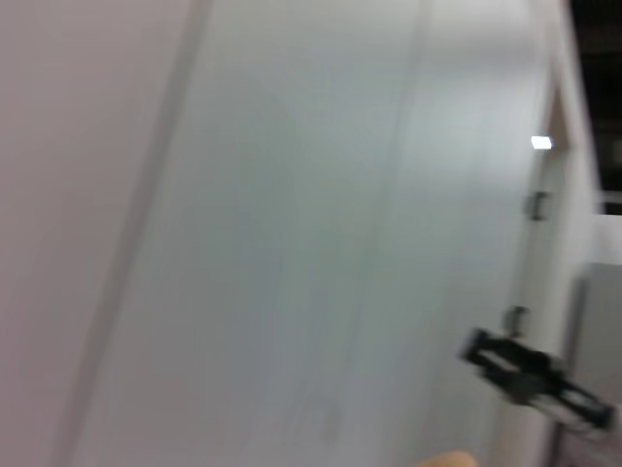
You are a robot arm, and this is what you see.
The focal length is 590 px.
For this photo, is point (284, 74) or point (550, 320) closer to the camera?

Point (284, 74).

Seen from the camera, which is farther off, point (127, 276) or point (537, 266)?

Point (537, 266).

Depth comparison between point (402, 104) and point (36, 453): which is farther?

Point (402, 104).

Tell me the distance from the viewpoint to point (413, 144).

Around 76.0 centimeters.

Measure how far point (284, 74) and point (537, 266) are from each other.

Around 120.1 centimeters.

